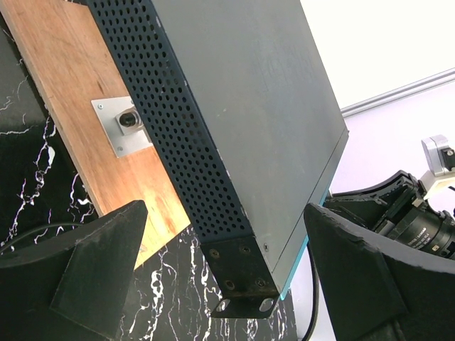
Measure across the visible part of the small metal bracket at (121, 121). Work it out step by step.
Real size ~ 10.0 cm
Opposite edges: (110, 98), (135, 151)
Size in pixels = sqrt((135 - 110)**2 + (151 - 98)**2) = 59 px
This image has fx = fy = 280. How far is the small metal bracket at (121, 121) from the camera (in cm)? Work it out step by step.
Distance from the camera = focal length * real size / size in pixels = 280 * 10.0 / 59 = 47.5 cm
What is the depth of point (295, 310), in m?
0.908
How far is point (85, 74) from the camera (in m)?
0.446
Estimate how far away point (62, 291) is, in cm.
7.6
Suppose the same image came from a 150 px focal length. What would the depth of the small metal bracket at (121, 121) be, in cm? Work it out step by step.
Distance from the camera = focal length * real size / size in pixels = 150 * 10.0 / 59 = 25.4 cm
